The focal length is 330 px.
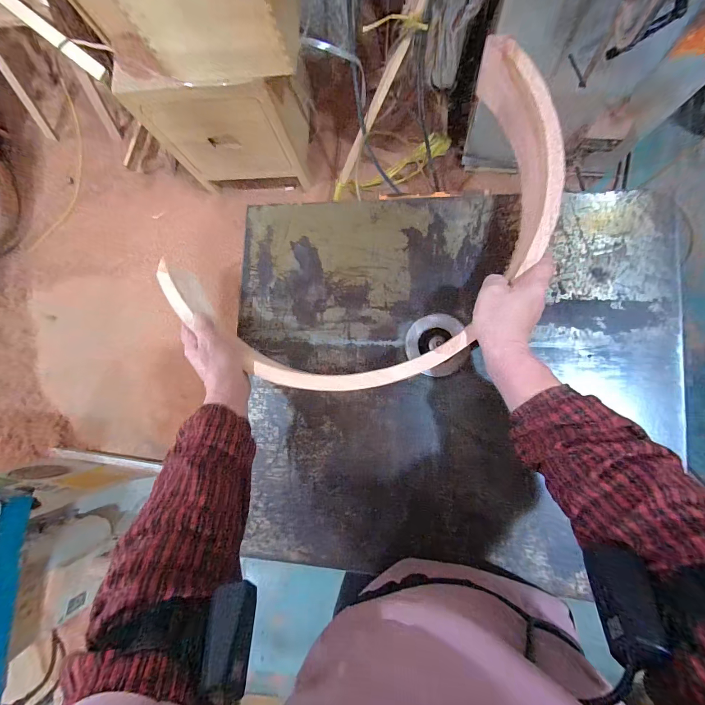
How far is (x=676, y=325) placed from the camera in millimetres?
446

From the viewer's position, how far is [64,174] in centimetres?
165.9

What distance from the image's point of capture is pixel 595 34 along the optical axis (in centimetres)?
73.1

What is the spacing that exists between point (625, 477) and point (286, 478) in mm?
417

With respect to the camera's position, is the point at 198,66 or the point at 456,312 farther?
the point at 198,66

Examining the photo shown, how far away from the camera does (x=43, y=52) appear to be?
155.2 cm

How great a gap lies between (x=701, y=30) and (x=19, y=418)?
97.71 inches

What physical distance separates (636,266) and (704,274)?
1.105 m

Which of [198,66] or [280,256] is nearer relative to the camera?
[280,256]

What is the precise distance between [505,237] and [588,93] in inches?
29.98

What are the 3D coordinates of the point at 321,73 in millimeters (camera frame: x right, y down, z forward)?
(-114, -1016, 1209)

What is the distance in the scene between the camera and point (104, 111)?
4.929 ft

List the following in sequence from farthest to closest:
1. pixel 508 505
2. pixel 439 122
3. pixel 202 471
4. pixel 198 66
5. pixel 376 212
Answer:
1. pixel 439 122
2. pixel 198 66
3. pixel 376 212
4. pixel 508 505
5. pixel 202 471

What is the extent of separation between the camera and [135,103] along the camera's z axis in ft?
3.188

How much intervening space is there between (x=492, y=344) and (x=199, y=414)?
0.347 m

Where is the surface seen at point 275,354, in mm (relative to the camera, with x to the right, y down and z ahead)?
(-122, 3, 529)

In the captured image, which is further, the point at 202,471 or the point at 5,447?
the point at 5,447

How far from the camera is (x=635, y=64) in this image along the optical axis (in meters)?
0.800

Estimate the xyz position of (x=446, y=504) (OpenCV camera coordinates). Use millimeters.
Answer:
(134, 218, 477)

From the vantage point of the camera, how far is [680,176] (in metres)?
1.251

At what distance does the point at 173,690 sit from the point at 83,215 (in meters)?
1.977

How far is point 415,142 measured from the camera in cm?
125.5

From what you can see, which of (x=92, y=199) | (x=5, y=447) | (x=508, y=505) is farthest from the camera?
(x=92, y=199)
